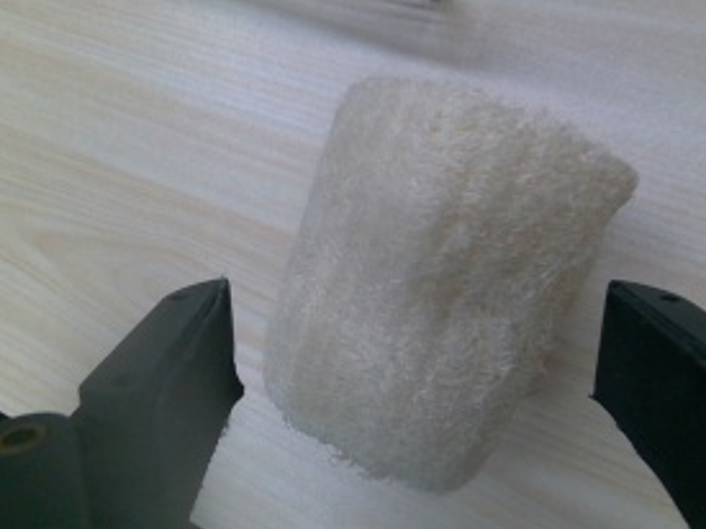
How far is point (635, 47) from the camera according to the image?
0.482 ft

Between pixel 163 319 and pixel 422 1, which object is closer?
pixel 163 319

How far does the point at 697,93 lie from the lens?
0.469ft

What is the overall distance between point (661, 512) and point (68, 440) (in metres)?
0.15

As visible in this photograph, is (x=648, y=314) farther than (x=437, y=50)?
No

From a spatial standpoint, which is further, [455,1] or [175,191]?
[175,191]

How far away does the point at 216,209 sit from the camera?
0.19 m

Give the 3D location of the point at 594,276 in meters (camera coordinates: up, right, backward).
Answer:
(-0.003, 0.067, -0.154)

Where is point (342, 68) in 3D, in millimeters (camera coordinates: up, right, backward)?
(60, -3, -173)

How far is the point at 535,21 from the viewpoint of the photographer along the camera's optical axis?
0.508 ft

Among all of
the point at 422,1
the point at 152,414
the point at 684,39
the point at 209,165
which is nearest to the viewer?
the point at 152,414

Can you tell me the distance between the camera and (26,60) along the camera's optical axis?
0.697 ft

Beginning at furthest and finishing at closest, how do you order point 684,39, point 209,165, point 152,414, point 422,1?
point 209,165 → point 422,1 → point 684,39 → point 152,414

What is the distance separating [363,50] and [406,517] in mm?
146

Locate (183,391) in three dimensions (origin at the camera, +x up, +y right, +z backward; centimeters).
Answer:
(-1.7, -2.3, -7.6)

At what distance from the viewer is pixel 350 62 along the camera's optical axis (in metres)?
0.17

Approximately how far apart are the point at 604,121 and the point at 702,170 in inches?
1.10

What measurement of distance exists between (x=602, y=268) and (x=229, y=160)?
0.12 metres

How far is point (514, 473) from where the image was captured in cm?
16.2

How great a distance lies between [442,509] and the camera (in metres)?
0.17

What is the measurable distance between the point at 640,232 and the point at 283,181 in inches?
4.18

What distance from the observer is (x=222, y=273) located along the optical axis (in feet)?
0.62
